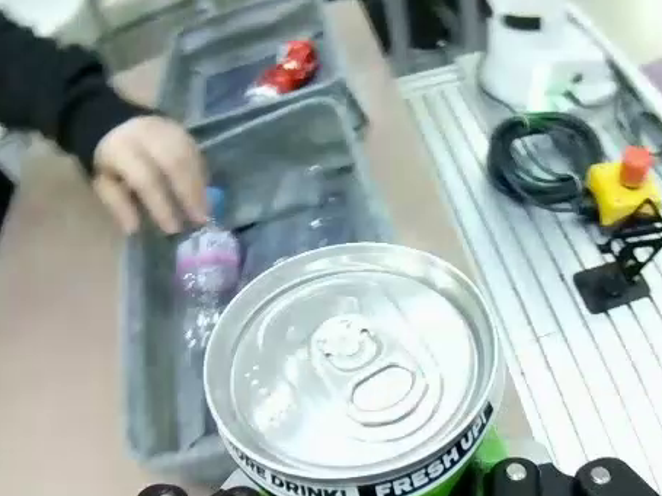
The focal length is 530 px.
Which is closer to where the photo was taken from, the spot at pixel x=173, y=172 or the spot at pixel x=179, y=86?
The spot at pixel x=173, y=172

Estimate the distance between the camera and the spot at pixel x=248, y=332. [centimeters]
Roughly 11.1 cm

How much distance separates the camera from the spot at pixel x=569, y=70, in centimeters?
Roughly 68.4 cm

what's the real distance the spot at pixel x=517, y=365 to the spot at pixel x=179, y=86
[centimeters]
Roughly 55.0 cm

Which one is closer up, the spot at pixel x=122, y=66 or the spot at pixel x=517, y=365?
The spot at pixel x=517, y=365

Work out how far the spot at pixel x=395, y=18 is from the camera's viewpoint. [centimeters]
Roughly 174.9 cm

